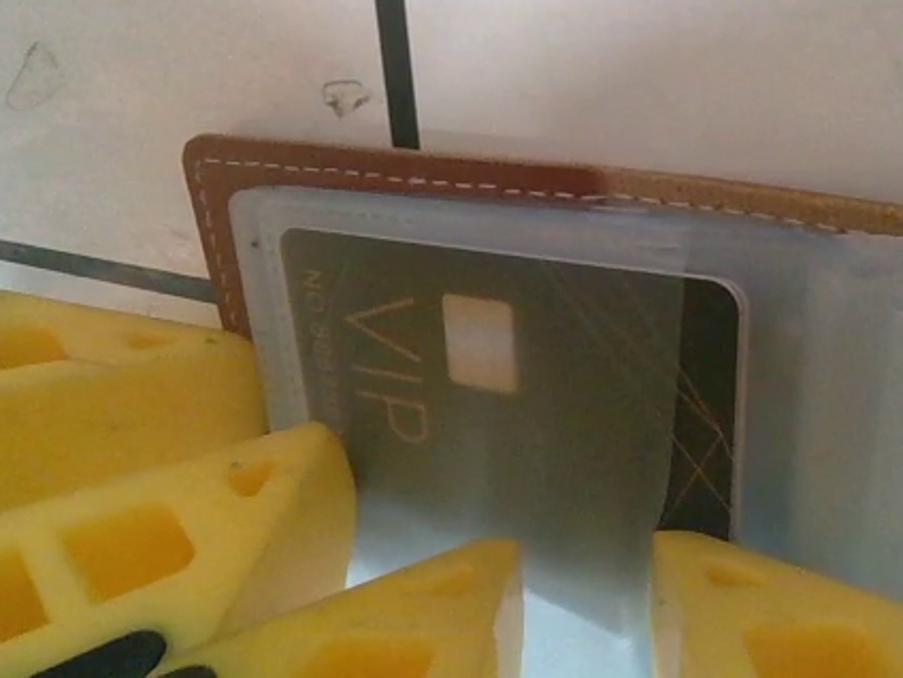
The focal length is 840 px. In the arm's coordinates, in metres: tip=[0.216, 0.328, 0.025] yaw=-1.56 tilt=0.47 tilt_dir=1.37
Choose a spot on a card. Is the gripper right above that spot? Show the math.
Card: at (584, 559)
Spot straight below the gripper: (599, 557)
Offset right in the picture ≈ -0.003 m
Offset up in the picture ≈ -0.002 m
Picture right, in the arm's axes = (cos(yaw), sin(yaw)) = (cos(-1.56), sin(-1.56)) = (0.011, -1.000)
Picture up, in the arm's axes = (-sin(yaw), cos(yaw)) = (1.000, 0.011)
Move = offset right × picture right + offset up × picture up = -0.003 × (0.011, -1.000) + (-0.002) × (1.000, 0.011) = (-0.002, 0.003) m
New position = tip + move = (0.216, 0.328) + (-0.002, 0.003) = (0.214, 0.331) m
Length of the move = √((-0.002)² + 0.003²) = 0.004 m
Lined up (within 0.02 m)? 0.004 < 0.02, so yes
